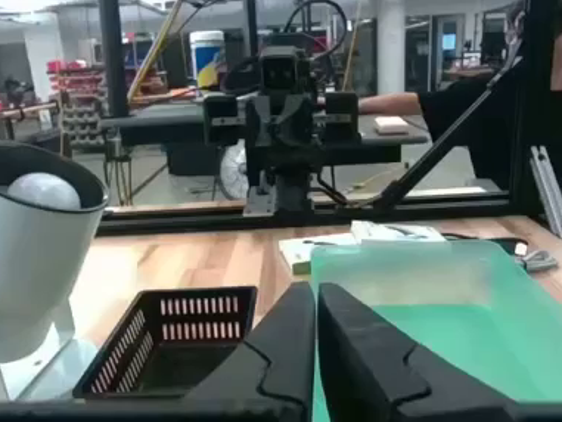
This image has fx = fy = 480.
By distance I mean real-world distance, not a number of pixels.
(1) What's the spatial distance between the spot at (239, 115) and the spot at (351, 344)?
Solution: They're about 54 cm apart.
(2) Depth check: is the spot at (64, 385) in front of the spot at (390, 357) from the camera's point of view?
Solution: Nope
(3) Distance between the spot at (292, 179) and the spot at (390, 357) please
Solution: Looks like 65 cm.
